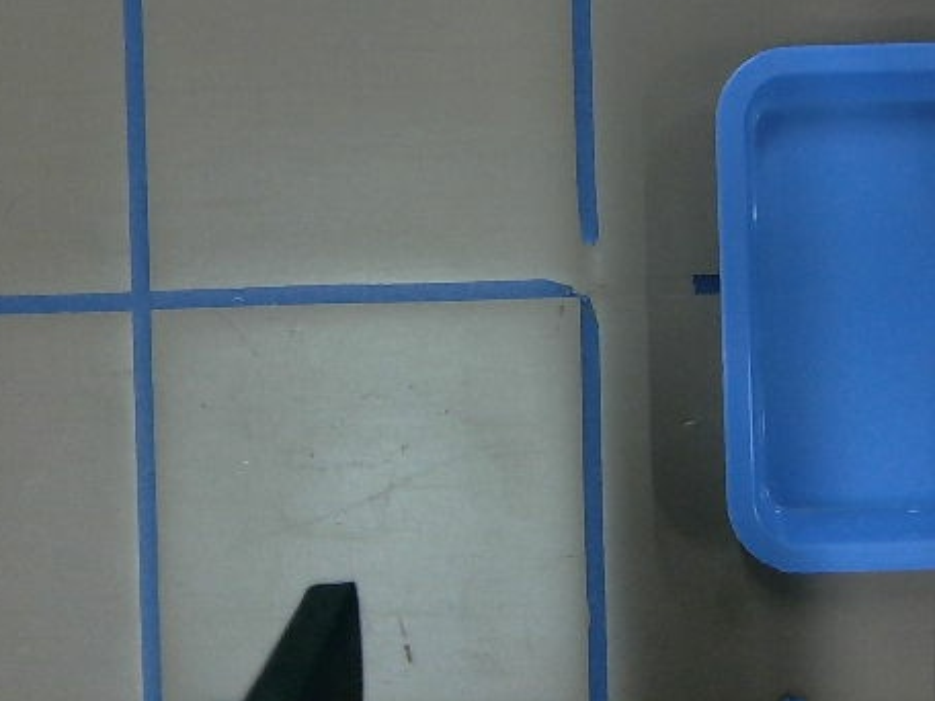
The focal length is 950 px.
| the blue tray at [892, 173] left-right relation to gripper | right |
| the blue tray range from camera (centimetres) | 50.8 |
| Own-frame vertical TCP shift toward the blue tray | up |
